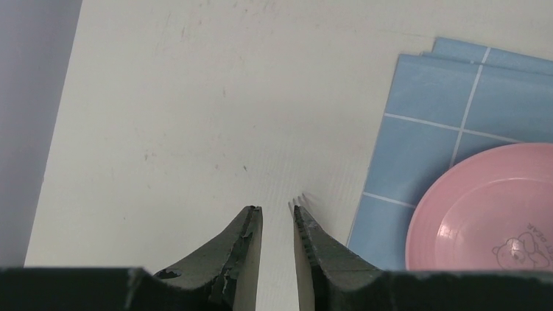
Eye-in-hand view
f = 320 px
How far forward of the tool tip is the pink plate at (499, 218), along the tool axis? -> 2.9 inches
The pink plate: left or right of the hand? -> right
